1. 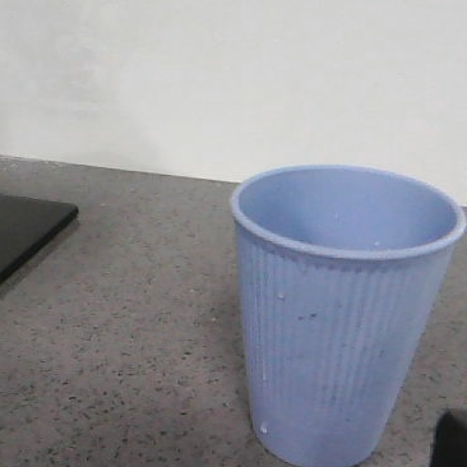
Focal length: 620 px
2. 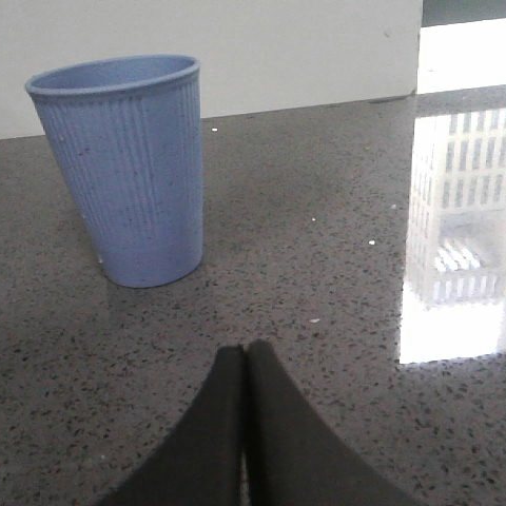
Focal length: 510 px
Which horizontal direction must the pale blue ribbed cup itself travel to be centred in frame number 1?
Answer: left
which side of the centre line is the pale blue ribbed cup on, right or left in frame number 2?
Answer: left
